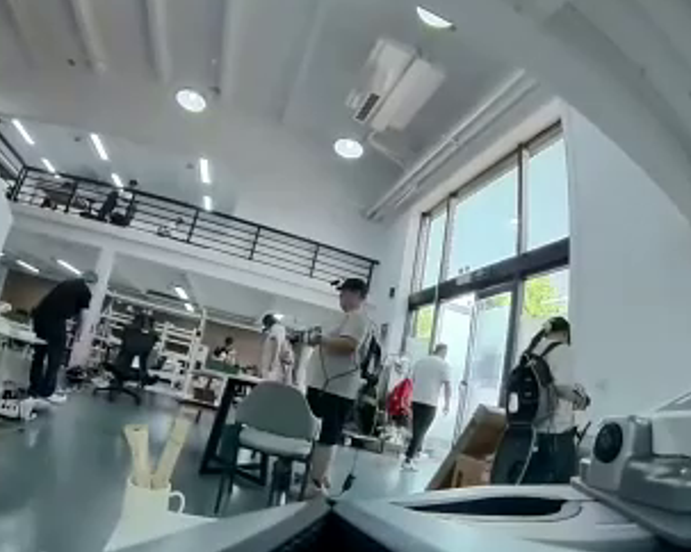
the surface at [500, 265] camera depth (m) = 4.25
the surface at [320, 188] distance from lens (m) = 7.45
the surface at [427, 174] distance to camera (m) = 6.05
depth diff the surface at [213, 30] - the surface at [17, 466] (m) = 4.12
the surface at [464, 163] depth (m) = 5.19
depth of the surface at [532, 99] (m) = 4.00
